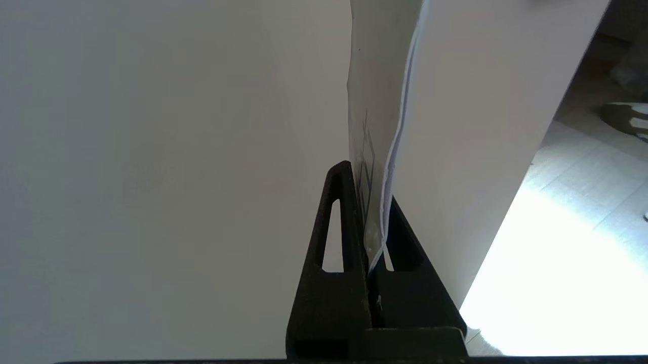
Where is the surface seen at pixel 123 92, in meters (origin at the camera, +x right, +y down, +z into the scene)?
(-0.126, -0.060, 0.203)

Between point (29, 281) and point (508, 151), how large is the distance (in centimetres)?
51.3

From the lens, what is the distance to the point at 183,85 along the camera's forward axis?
0.212 m

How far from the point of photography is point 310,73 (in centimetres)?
23.7

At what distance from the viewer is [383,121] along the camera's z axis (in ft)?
0.289

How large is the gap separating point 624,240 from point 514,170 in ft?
2.979

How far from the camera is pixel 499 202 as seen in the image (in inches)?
19.42

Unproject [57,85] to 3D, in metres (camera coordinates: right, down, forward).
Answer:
(-0.155, -0.060, 0.188)

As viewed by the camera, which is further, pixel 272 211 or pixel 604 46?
pixel 604 46

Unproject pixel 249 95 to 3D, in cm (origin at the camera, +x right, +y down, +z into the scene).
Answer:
(-5.4, -6.6, 23.3)

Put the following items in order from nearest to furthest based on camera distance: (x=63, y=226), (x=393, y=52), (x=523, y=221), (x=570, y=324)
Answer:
(x=393, y=52)
(x=63, y=226)
(x=570, y=324)
(x=523, y=221)

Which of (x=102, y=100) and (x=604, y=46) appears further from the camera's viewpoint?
(x=604, y=46)

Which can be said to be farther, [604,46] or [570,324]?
[604,46]

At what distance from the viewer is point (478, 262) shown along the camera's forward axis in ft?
2.134

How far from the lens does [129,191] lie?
0.254 metres

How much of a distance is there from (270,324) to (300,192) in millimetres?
275

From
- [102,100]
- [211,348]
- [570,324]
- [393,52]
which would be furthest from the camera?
[570,324]

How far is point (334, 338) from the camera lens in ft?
0.231

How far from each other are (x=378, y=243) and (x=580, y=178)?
1.423 meters

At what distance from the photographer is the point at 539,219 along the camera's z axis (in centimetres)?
109.2

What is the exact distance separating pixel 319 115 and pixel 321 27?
69mm

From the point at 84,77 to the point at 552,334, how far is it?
1108mm

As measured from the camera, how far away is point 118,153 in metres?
0.230
